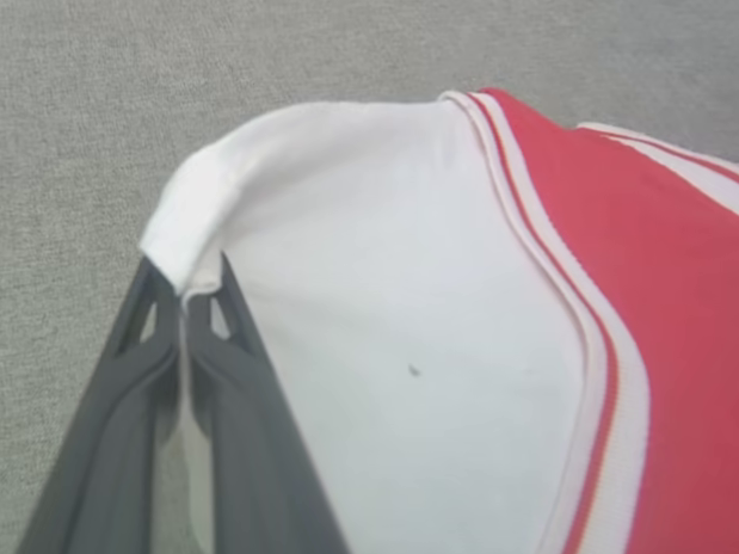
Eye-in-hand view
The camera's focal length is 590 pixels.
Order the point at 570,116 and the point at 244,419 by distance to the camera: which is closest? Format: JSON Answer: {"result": "point at 244,419"}
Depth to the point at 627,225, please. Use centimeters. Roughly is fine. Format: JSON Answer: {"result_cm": 25}
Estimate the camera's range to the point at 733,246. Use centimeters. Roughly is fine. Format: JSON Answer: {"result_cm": 26}
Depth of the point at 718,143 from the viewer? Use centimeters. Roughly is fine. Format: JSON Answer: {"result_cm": 30}
